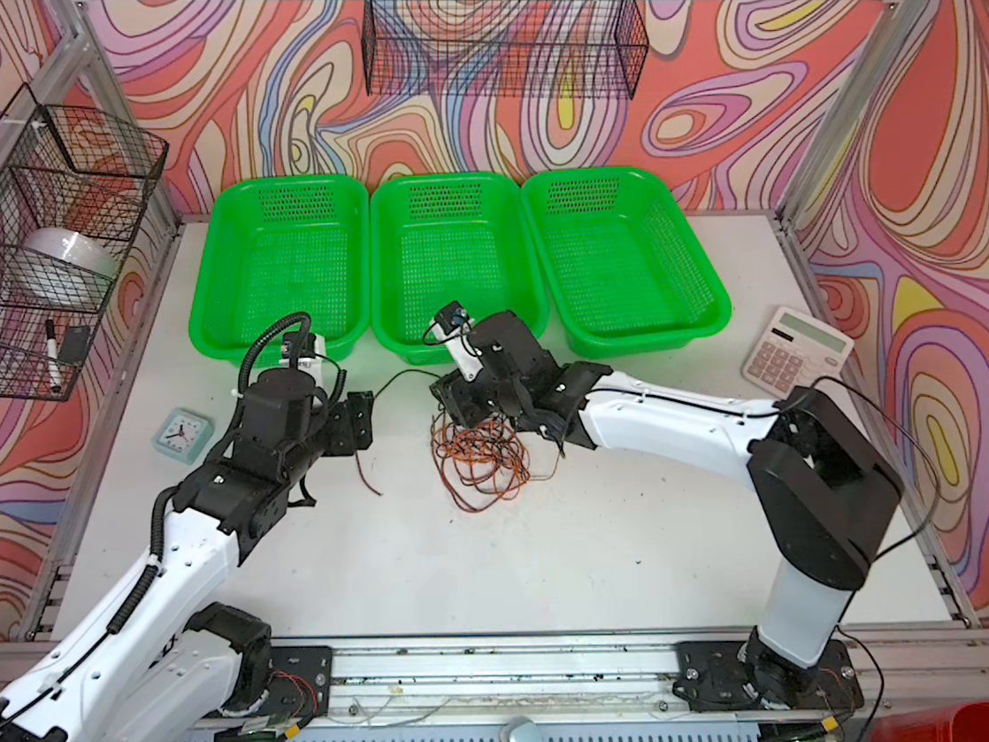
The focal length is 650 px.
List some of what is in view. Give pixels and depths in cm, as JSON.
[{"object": "small green alarm clock", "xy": [181, 434], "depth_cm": 91.9}]
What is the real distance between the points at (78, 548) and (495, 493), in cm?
55.2
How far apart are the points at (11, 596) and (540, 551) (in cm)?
66.5
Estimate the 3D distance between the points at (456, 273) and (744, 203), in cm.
61.2
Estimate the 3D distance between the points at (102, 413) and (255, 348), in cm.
57.8
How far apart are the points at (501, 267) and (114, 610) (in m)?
0.81
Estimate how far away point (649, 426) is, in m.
0.58
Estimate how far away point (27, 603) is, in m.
0.84
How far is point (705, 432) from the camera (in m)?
0.53
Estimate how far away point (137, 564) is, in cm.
50.5
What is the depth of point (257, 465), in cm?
61.2
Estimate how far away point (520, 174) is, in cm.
122.8
